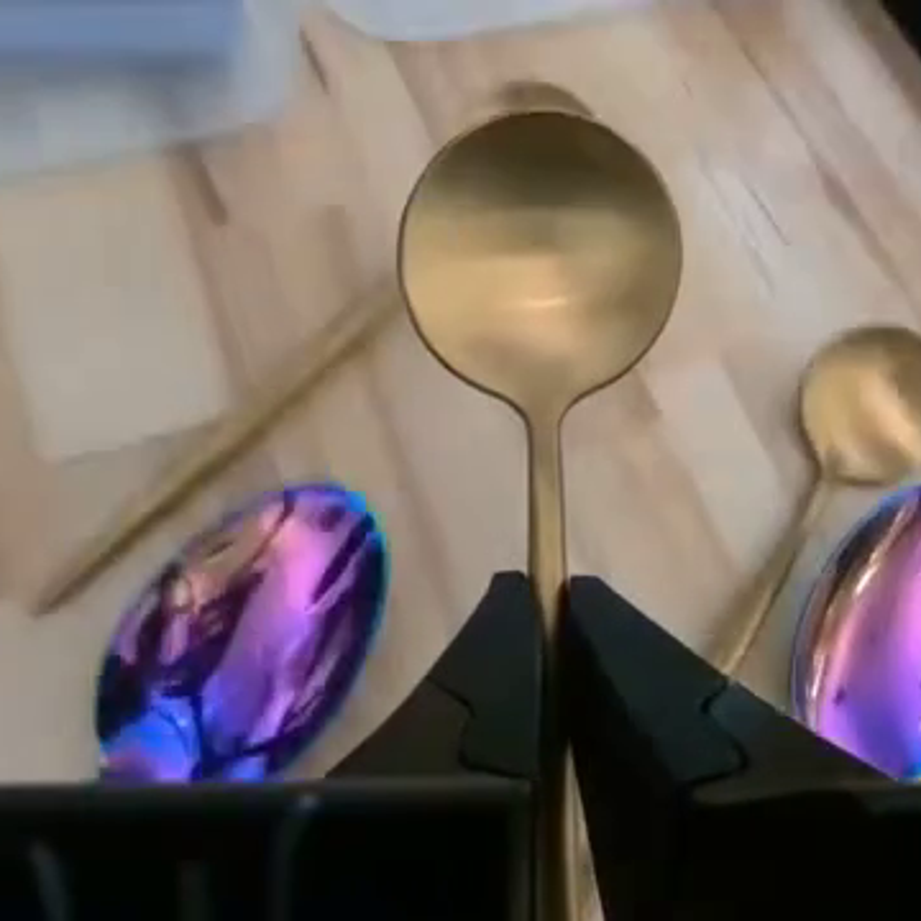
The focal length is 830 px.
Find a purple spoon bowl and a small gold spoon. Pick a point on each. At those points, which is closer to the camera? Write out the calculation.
Purple spoon bowl: pixel (239, 630), depth ≈ 14.0 cm
Small gold spoon: pixel (873, 405), depth ≈ 20.8 cm
Compare the depths: 14.0 < 20.8
Closer to the camera: purple spoon bowl
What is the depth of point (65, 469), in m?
0.172
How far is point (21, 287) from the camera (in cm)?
18.6
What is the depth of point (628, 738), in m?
0.074
